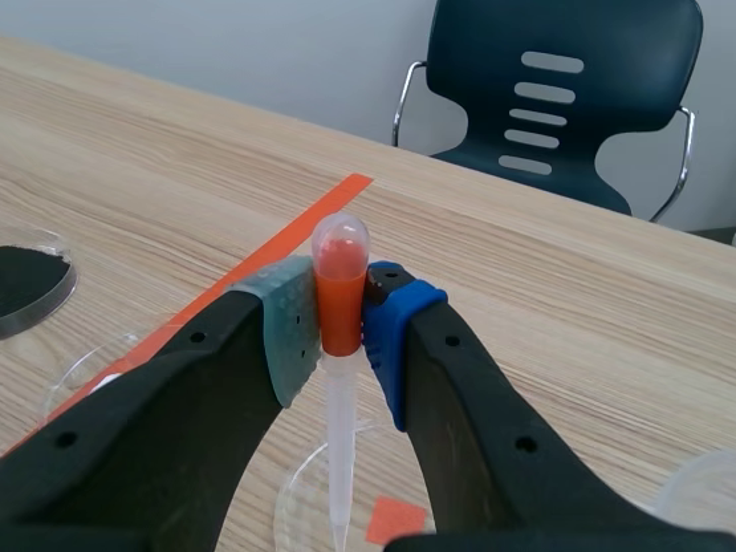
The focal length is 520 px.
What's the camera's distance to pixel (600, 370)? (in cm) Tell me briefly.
The distance from the camera to pixel (600, 370) is 27.6 cm.

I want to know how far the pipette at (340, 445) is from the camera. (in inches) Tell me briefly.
The camera sees the pipette at (340, 445) at a depth of 5.3 in.

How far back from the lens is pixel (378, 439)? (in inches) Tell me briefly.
Along the camera's viewing axis, pixel (378, 439) is 9.3 in out.

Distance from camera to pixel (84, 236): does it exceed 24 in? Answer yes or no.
No

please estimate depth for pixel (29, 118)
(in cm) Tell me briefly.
Pixel (29, 118) lies at roughly 46.7 cm from the camera.

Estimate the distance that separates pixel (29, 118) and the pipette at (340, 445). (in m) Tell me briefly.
The distance of pixel (29, 118) from the pipette at (340, 445) is about 0.480 m.

